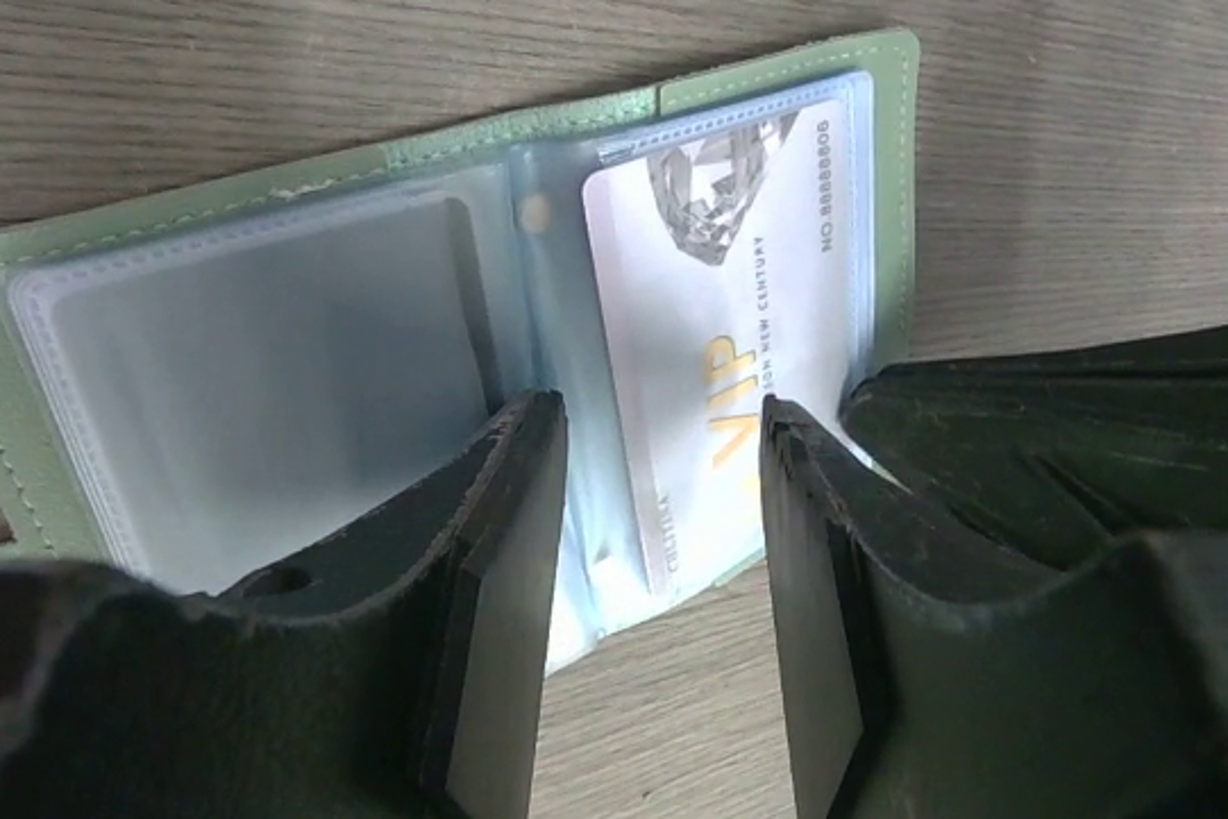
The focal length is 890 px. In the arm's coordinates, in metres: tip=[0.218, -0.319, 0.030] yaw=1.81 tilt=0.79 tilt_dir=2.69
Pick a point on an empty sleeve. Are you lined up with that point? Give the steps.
Empty sleeve: pixel (246, 352)
Where the gripper would land if it went straight down: (636, 406)
Error right in the image ≈ -0.059 m
Error up in the image ≈ 0.020 m
Image right, in the arm's axes = (cos(yaw), sin(yaw)) = (cos(1.81), sin(1.81)) = (-0.237, 0.972)
Image up, in the arm's axes = (-sin(yaw), cos(yaw)) = (-0.972, -0.237)
Move = error right × image right + error up × image up = -0.059 × (-0.237, 0.972) + 0.020 × (-0.972, -0.237) = (-0.005, -0.062) m
New position = tip + move = (0.218, -0.319) + (-0.005, -0.062) = (0.213, -0.381) m
Length of the move = √((-0.005)² + (-0.062)²) = 0.062 m
Lined up (within 0.02 m)? 0.062 ≥ 0.02, so no
